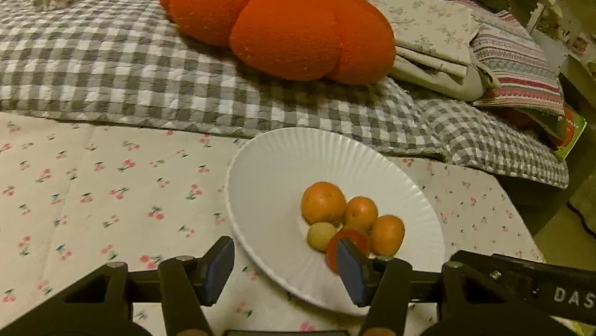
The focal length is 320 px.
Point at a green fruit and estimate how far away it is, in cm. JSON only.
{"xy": [319, 235], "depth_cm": 26.5}
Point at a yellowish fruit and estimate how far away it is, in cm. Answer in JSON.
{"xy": [324, 202], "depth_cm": 28.0}
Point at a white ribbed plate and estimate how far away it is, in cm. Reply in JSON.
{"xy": [271, 169], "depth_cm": 30.4}
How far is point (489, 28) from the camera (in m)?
0.593
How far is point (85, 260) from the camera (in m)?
0.202
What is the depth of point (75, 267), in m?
0.194
